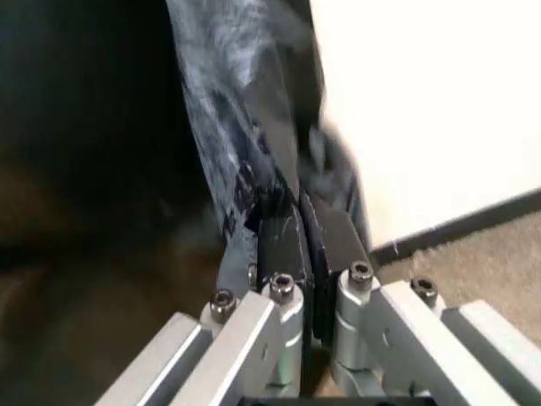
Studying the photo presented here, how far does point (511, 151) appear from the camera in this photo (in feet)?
1.505

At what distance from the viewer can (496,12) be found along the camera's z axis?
1.032 feet

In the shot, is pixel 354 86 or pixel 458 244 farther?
pixel 458 244

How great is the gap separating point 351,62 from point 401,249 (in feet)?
1.197

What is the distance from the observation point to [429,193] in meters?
0.497

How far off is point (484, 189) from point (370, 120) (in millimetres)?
285

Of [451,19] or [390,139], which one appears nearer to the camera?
[451,19]

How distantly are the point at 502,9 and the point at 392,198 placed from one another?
23.8 cm

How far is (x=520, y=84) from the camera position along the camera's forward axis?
0.378 meters

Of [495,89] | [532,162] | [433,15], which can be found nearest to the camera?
[433,15]

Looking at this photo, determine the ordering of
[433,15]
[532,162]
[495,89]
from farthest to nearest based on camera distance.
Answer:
[532,162], [495,89], [433,15]

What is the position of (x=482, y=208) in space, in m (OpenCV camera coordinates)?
(0.400, 0.008, 0.549)

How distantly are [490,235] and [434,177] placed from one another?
0.691 ft

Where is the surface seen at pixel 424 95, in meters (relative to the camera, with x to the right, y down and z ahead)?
(0.195, -0.102, 0.368)

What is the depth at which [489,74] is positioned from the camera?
0.362 meters

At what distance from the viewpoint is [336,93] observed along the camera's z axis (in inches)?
13.72

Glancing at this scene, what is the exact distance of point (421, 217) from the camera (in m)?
0.537

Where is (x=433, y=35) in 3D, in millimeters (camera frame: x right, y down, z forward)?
(180, -139, 320)

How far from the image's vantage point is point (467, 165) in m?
0.464

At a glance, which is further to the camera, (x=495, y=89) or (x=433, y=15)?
(x=495, y=89)

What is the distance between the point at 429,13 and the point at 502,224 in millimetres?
436

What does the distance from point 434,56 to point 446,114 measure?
8.3 centimetres

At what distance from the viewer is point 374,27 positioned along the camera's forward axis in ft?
1.000
